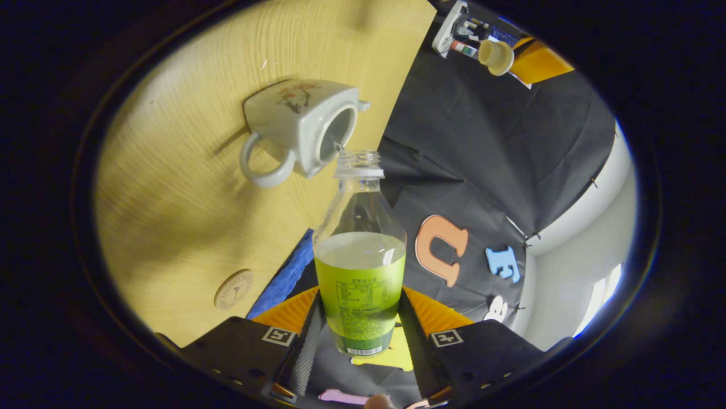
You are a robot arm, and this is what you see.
Seen from the camera, the white teapot near 306,128 lies at a depth of 8 centimetres.
The vector from the white teapot near 306,128 to the blue cloth near 283,278 has a length of 54 centimetres.
Measured point to point, point 219,224 and point 298,100 are 15 centimetres apart.
